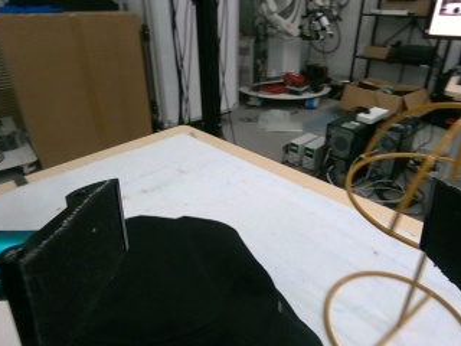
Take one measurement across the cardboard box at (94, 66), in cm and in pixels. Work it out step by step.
Actual size ≈ 73.7 cm
Opposite edges: (16, 92), (142, 51)
Size in pixels = sqrt((142 - 16)^2 + (92 - 51)^2) = 133 px
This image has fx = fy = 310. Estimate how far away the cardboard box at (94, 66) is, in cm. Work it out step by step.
Distance = focal length * actual size / size in pixels = 310 * 73.7 / 133 = 171.8 cm
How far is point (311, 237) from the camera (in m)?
0.477
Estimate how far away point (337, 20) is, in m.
3.085
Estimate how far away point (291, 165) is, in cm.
209.1
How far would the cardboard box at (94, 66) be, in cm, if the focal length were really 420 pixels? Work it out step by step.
Distance = focal length * actual size / size in pixels = 420 * 73.7 / 133 = 232.7 cm
